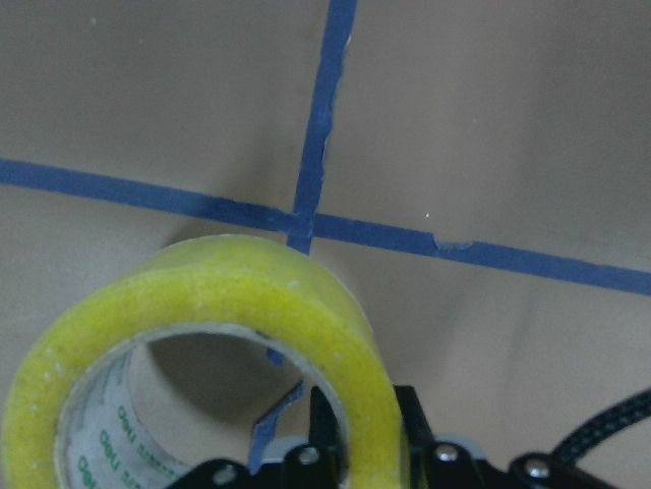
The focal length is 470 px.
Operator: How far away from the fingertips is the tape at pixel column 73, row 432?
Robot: The fingertips are 3.5 inches from the tape at pixel column 73, row 432.
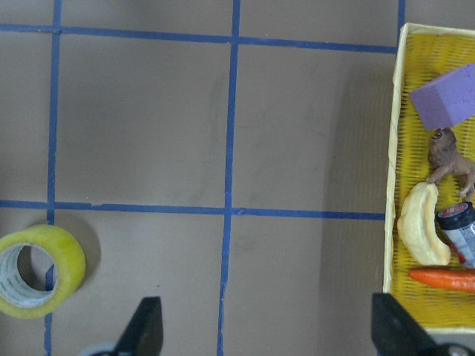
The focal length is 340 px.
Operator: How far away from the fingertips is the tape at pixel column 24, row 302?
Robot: The fingertips are 16.4 inches from the tape at pixel column 24, row 302.
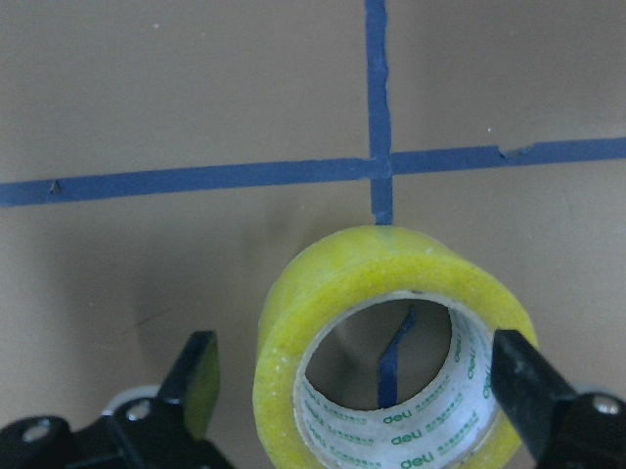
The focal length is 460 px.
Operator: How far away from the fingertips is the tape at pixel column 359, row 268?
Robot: The fingertips are 1.0 inches from the tape at pixel column 359, row 268.
